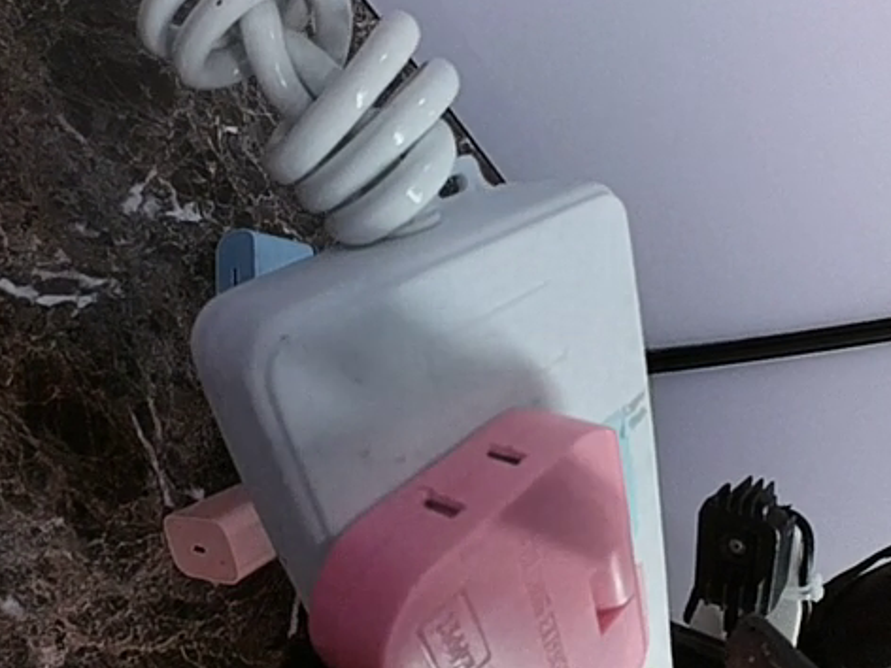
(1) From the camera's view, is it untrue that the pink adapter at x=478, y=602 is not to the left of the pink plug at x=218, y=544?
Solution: no
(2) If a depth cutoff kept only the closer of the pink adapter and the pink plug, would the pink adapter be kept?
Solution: yes
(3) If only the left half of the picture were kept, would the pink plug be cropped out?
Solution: no
